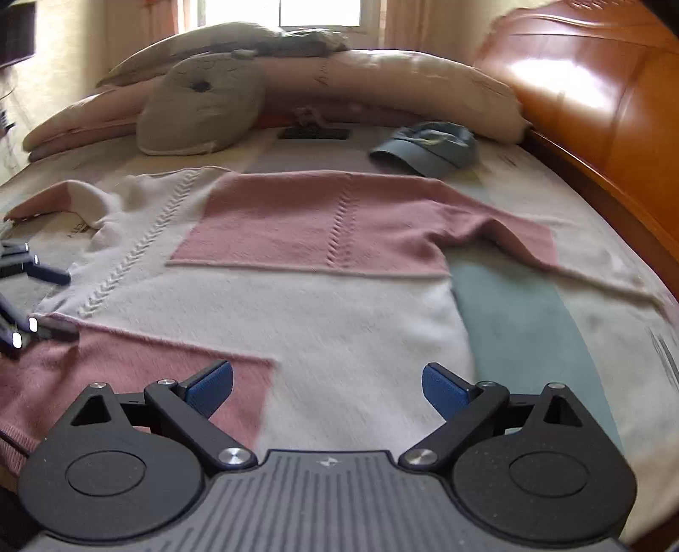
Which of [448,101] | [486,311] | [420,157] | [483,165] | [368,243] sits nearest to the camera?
[486,311]

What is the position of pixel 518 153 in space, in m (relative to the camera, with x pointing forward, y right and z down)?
(0.709, 0.534, -0.389)

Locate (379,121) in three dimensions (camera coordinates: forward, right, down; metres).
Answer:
(0.767, 0.139, -0.466)

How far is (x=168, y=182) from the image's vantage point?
0.42 metres

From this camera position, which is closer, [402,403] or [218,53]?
[402,403]

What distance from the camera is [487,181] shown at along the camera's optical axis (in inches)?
20.13

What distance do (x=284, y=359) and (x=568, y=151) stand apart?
887 mm

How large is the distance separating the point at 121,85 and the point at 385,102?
92.3 centimetres

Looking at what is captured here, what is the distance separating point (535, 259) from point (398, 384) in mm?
236

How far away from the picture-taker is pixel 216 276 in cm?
28.5

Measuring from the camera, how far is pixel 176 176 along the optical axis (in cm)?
42.3

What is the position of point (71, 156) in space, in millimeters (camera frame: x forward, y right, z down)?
(734, -873, -461)

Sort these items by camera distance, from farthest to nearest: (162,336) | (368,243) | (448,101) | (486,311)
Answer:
(448,101)
(368,243)
(486,311)
(162,336)

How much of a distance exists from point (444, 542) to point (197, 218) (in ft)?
1.31

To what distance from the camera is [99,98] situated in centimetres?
73.9

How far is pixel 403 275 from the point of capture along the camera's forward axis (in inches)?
11.19

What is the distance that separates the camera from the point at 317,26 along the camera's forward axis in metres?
1.83

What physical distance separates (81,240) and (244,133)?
42.8 cm

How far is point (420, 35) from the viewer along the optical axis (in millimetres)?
1666

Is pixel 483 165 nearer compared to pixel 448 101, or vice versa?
pixel 483 165

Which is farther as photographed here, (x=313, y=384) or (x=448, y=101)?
(x=448, y=101)

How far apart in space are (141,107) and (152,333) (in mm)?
928

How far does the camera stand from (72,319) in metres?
0.23
